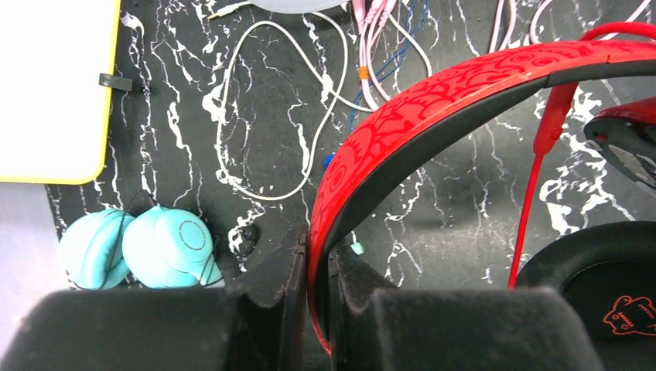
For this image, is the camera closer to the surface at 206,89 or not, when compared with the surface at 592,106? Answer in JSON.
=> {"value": false}
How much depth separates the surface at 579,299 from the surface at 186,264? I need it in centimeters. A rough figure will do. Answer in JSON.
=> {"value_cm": 17}
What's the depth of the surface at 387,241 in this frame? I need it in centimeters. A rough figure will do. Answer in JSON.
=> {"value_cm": 34}
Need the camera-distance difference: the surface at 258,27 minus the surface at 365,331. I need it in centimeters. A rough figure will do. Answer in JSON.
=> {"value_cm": 31}
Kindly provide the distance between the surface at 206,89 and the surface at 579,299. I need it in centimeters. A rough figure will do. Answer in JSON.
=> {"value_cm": 36}
